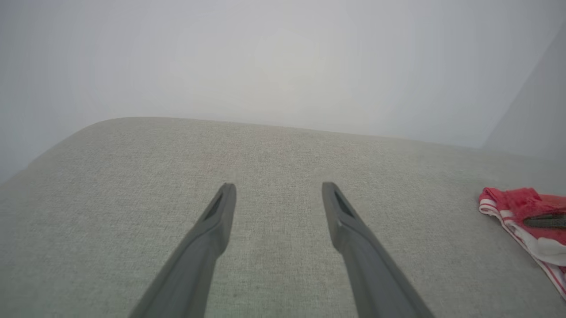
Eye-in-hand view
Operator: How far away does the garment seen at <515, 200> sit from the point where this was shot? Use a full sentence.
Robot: The garment seen at <515, 200> lies at roughly 22 centimetres from the camera.
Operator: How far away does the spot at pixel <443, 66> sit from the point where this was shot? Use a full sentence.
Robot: The spot at pixel <443, 66> lies at roughly 53 centimetres from the camera.
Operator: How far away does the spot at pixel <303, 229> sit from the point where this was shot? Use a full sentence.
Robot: The spot at pixel <303, 229> lies at roughly 21 centimetres from the camera.
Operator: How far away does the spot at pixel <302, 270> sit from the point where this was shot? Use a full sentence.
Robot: The spot at pixel <302, 270> lies at roughly 18 centimetres from the camera.
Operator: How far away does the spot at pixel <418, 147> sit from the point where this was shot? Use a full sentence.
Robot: The spot at pixel <418, 147> lies at roughly 39 centimetres from the camera.
